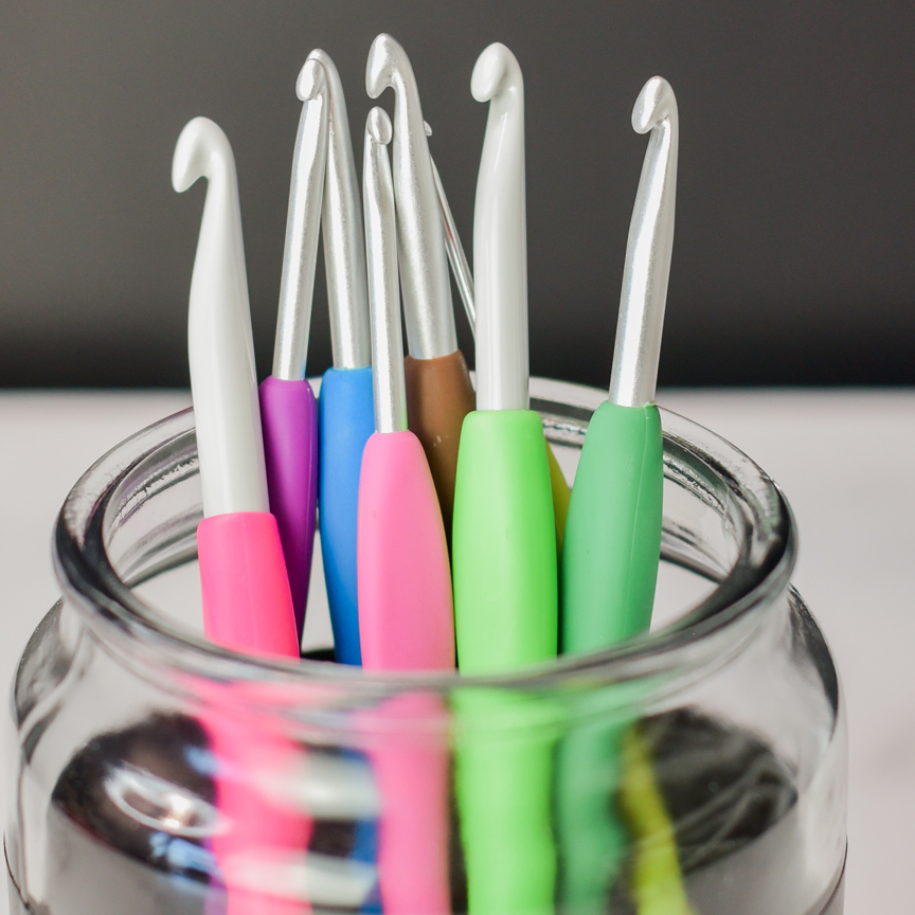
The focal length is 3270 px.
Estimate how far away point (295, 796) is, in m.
0.397
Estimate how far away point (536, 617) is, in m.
0.407
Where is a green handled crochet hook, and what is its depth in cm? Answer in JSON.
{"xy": [505, 613], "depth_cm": 40.7}
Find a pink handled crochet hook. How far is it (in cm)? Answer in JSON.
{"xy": [408, 647], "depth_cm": 41.0}
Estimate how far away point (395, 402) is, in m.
0.413
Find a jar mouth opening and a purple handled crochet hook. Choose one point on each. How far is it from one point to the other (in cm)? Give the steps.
Jar mouth opening: at (166, 518), depth ~ 44.1 cm
Purple handled crochet hook: at (291, 342), depth ~ 42.9 cm
Offset across the image ~ 2.9 cm
Depth offset = 44.1 - 42.9 = 1.2 cm
Distance = sqrt(offset across the image**2 + depth offset**2) = sqrt(2.9**2 + 1.2**2) = 3.1 cm
